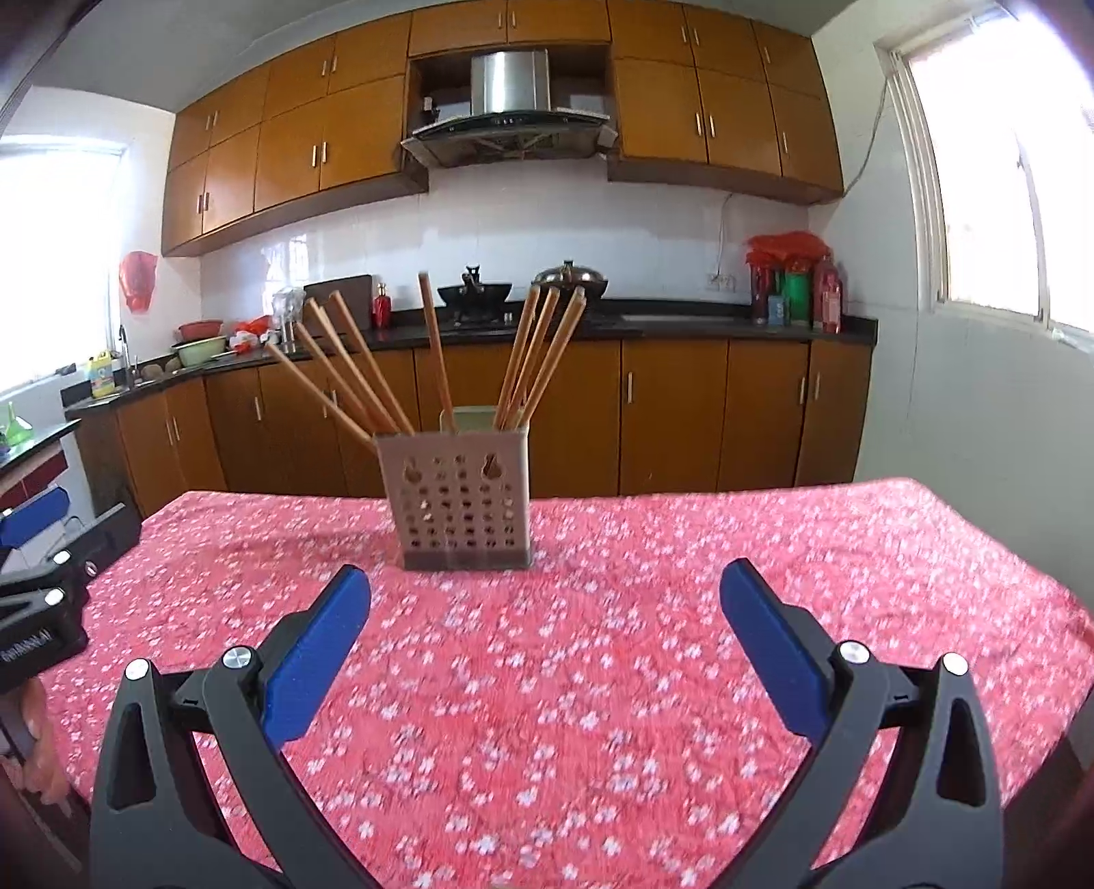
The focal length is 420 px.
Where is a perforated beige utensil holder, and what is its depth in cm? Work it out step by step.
Location: (457, 492)
Edge pixels: (390, 504), (528, 498)
Span in the image = sqrt((528 - 390)**2 + (504 - 498)**2) = 138 px
Actual span ~ 12.6 cm
Distance = focal length * actual span / span in the image = 420 * 12.6 / 138 = 38.3 cm
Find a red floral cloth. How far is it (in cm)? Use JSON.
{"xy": [571, 720], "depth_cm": 22.7}
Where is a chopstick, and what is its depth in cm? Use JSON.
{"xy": [446, 412], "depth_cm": 39.1}
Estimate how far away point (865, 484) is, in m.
0.51
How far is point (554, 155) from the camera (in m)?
1.66
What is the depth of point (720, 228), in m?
1.79
